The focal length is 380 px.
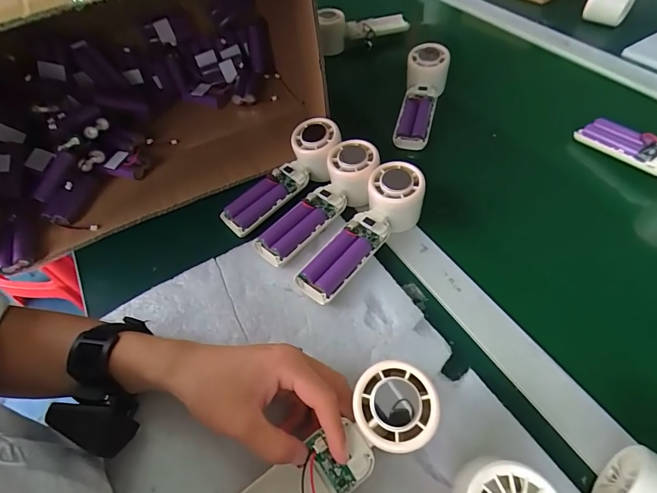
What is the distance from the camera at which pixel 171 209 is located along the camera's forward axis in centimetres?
45.1

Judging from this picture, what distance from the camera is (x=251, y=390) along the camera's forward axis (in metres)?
0.248

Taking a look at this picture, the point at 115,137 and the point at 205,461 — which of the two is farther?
the point at 115,137

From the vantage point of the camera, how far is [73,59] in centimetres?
49.4

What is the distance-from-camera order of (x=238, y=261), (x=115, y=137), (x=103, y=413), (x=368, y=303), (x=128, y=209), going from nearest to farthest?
1. (x=103, y=413)
2. (x=368, y=303)
3. (x=238, y=261)
4. (x=128, y=209)
5. (x=115, y=137)

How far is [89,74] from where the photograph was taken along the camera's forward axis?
0.510m

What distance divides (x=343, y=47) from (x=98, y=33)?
366mm

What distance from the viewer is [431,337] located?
327 millimetres

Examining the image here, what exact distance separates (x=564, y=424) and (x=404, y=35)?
24.94 inches

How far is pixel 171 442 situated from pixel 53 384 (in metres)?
0.112

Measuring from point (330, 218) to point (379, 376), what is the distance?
0.601 ft

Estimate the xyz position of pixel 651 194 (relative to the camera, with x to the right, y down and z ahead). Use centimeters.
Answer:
(37.0, -6.0, 43.0)

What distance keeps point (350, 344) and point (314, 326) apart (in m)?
0.037

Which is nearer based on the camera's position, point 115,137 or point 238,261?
point 238,261

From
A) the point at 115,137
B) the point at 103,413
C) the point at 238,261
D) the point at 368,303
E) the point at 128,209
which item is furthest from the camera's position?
the point at 115,137

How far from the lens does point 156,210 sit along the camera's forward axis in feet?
1.462

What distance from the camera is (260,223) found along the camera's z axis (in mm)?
415

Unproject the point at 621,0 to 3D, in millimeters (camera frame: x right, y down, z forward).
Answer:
(458, -384, 587)

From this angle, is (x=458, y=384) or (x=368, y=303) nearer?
(x=458, y=384)

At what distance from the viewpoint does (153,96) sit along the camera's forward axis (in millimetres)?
563

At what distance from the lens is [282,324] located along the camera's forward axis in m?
0.346

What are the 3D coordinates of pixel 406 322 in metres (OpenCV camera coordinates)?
(0.069, 0.068, 0.335)

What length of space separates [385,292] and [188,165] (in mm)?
316
